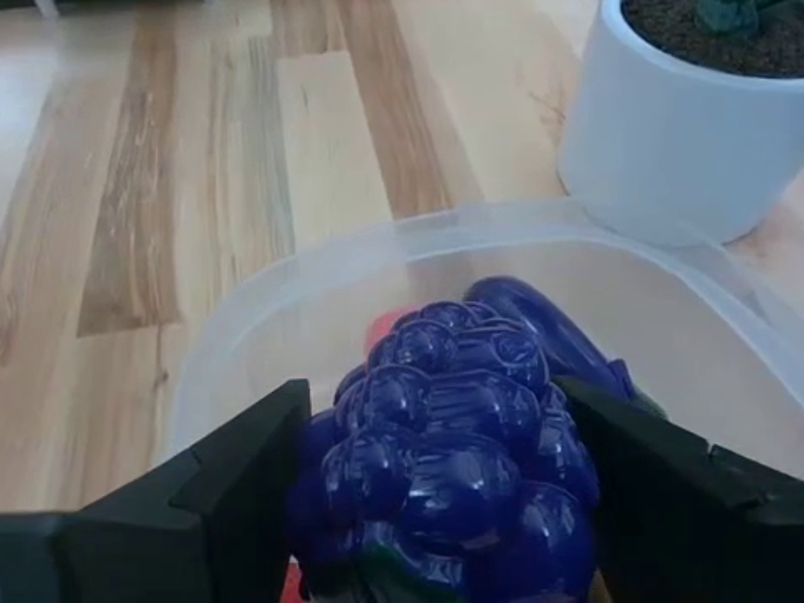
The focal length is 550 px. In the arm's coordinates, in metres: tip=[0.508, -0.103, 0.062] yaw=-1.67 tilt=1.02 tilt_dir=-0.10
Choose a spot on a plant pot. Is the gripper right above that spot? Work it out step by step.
Plant pot: at (712, 116)
Going straight down, the gripper lands at: (432, 398)
Gap right in the picture ≈ 0.101 m
Gap up in the picture ≈ 0.110 m
Picture right, in the arm's axes = (cos(yaw), sin(yaw)) = (cos(-1.67), sin(-1.67)) = (-0.099, -0.995)
Picture up, in the arm's axes = (-sin(yaw), cos(yaw)) = (0.995, -0.099)
Move = gap right × picture right + gap up × picture up = 0.101 × (-0.099, -0.995) + 0.110 × (0.995, -0.099) = (0.099, -0.111) m
Target = tip + move = (0.508, -0.103) + (0.099, -0.111) = (0.607, -0.214) m
Distance to move = √(0.099² + (-0.111)²) = 0.149 m
Lined up (within 0.02 m)? 0.149 ≥ 0.02, so no
